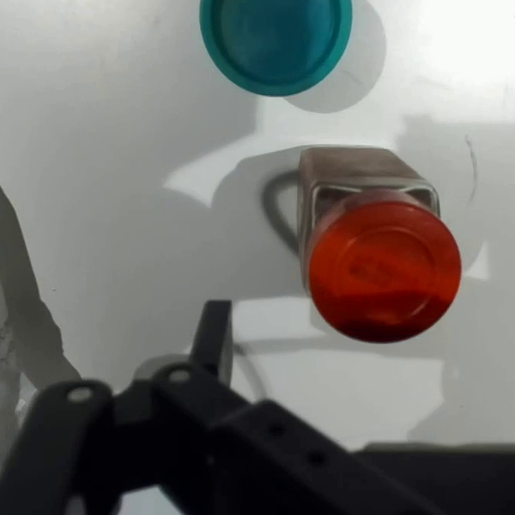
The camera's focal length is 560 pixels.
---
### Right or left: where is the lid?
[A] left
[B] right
B

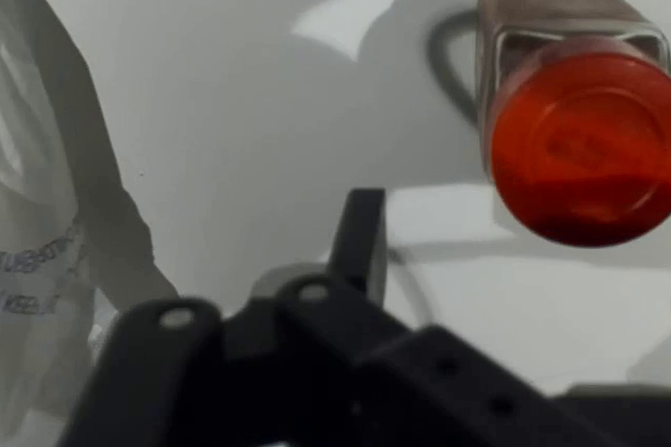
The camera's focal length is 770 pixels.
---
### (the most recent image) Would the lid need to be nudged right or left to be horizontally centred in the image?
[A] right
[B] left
B

